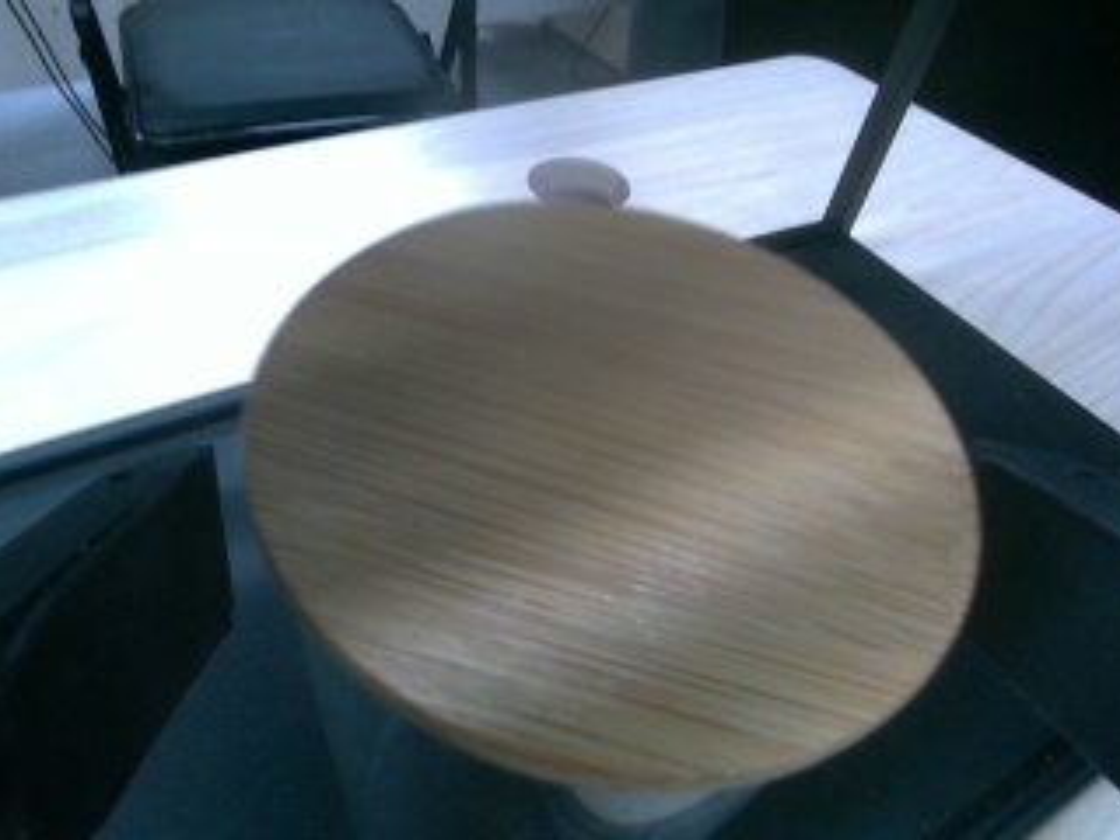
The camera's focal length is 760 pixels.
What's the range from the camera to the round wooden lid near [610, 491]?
0.065 m

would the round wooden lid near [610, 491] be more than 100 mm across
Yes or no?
no

